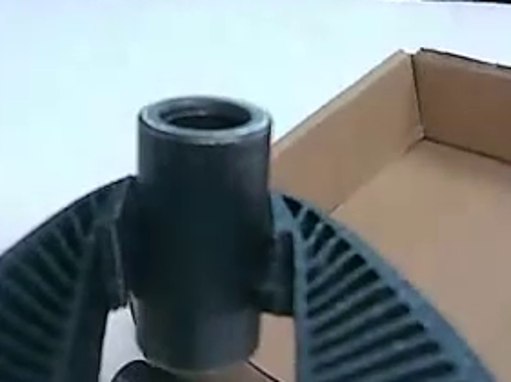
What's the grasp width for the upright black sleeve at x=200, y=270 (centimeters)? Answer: 1.9 cm
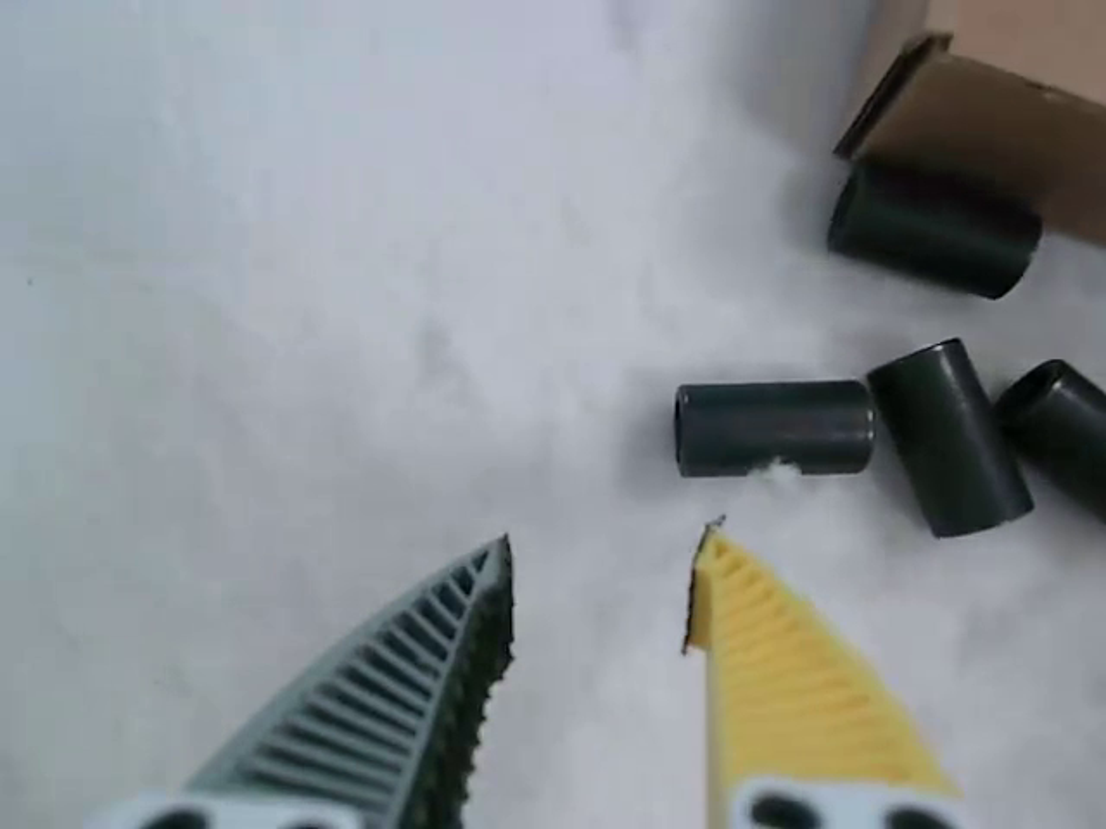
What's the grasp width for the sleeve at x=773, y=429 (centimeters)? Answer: 1.5 cm
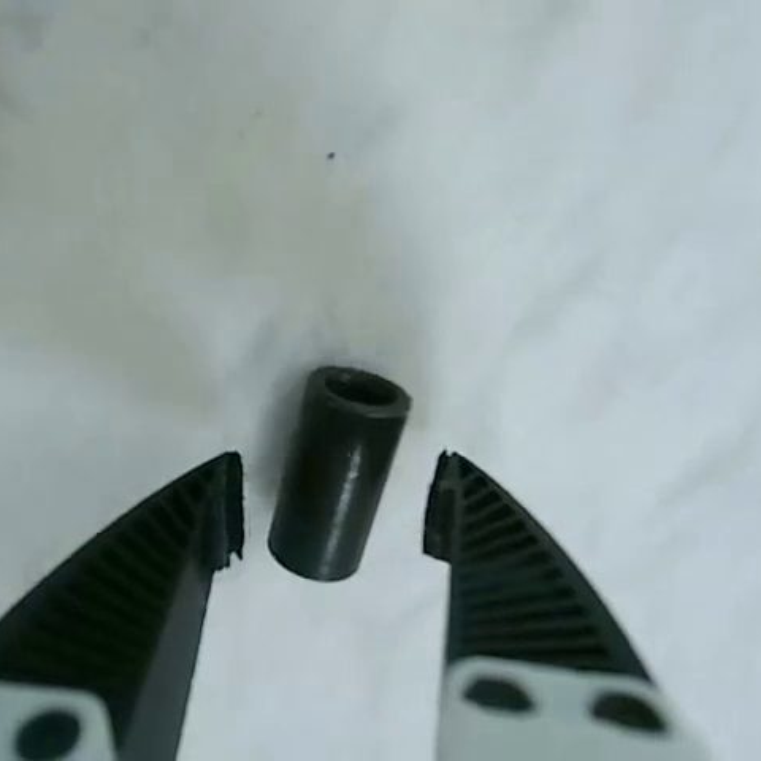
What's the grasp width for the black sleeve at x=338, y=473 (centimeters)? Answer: 1.9 cm
